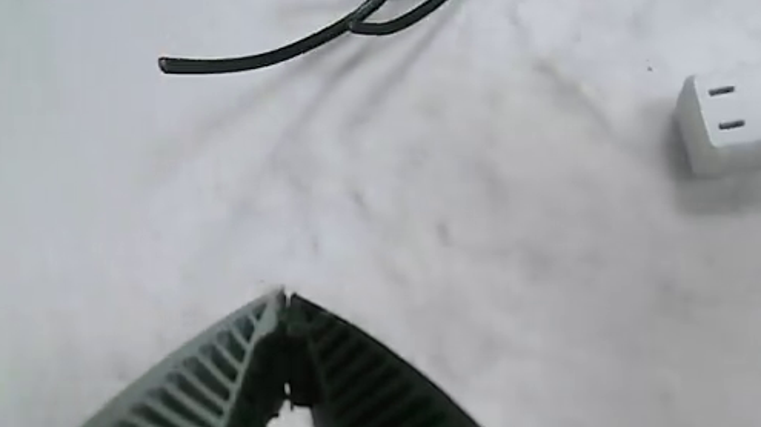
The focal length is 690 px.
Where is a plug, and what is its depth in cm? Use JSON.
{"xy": [746, 119], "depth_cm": 21.3}
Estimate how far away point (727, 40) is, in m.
0.232
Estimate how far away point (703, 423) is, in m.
0.197
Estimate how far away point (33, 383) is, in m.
0.271
